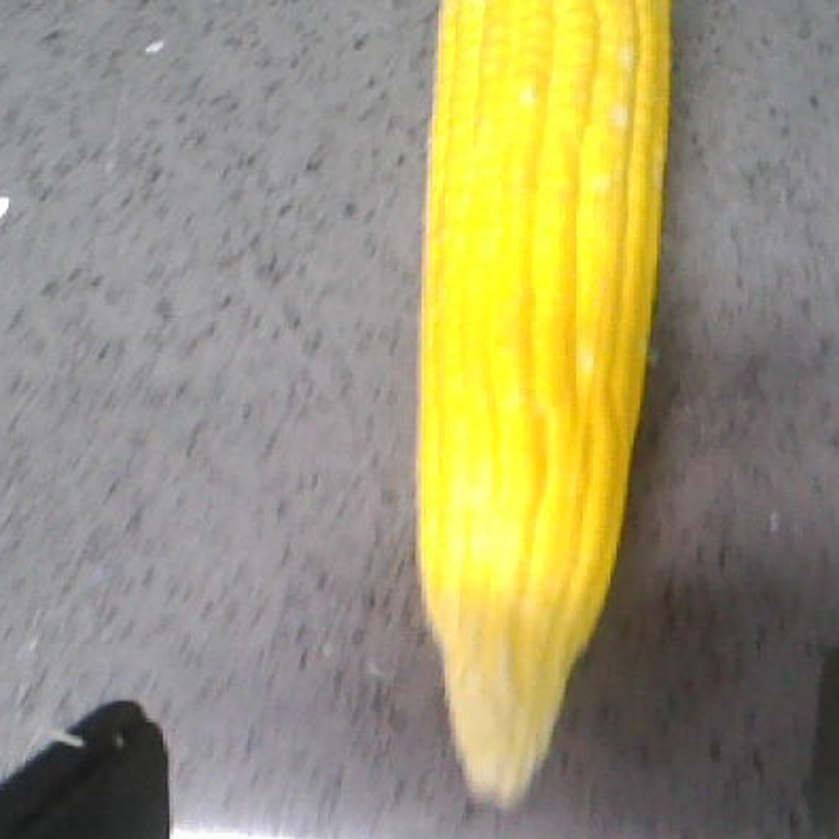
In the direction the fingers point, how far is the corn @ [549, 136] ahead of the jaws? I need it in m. About 0.122 meters along the axis.
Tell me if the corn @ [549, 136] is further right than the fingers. Yes.
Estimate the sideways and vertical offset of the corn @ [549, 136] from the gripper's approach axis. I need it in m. The gripper should go 0.010 meters right and 0.062 meters up.
